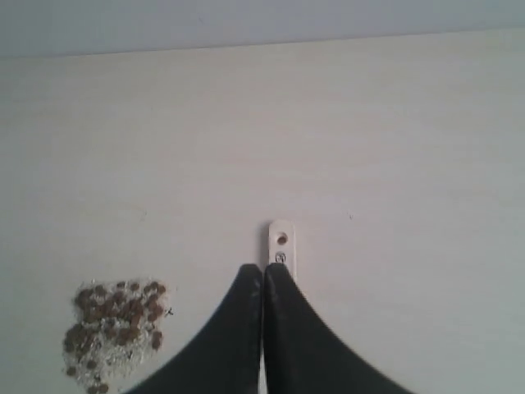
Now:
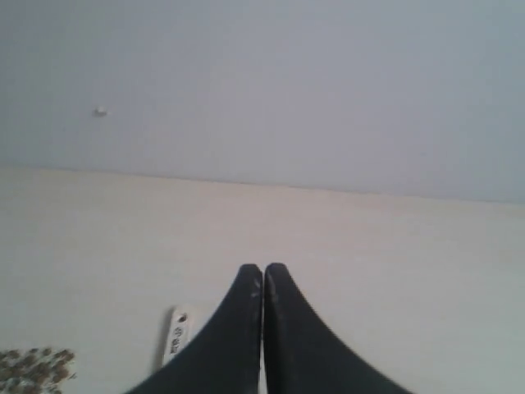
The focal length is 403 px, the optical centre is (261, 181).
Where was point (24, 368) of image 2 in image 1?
[115, 306]
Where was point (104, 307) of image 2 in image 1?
[187, 226]
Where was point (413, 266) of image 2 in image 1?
out of view
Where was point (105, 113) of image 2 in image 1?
out of view
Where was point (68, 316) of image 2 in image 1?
[150, 240]
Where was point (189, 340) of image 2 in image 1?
[294, 264]
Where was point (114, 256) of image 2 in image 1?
[186, 160]
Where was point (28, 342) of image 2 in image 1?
[114, 274]
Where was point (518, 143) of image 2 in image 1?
out of view
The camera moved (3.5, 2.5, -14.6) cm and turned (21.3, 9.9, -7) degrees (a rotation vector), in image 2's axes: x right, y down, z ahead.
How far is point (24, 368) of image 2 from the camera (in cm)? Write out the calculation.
Same point in image 1: (115, 306)
Lens distortion: small
With the camera's turn undone = (115, 306) rotated by (-21.3, -9.9, 7) degrees = (-46, 494)
Parallax in y = 494 - 368 = 126 px
Pixels from centre = 494 - 181 = 313 px
Depth = (focal length × move down - pixels from centre × move ahead) / parallax = (403 × 2.5 - 313 × (-14.6)) / 126 = (1007.5 - (-4569.8)) / 126 = 5577.3 / 126 = 44.3 cm
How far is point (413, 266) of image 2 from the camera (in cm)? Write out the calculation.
Same point in image 1: out of view, so can't triangulate
Depth ≈ 54.6 cm
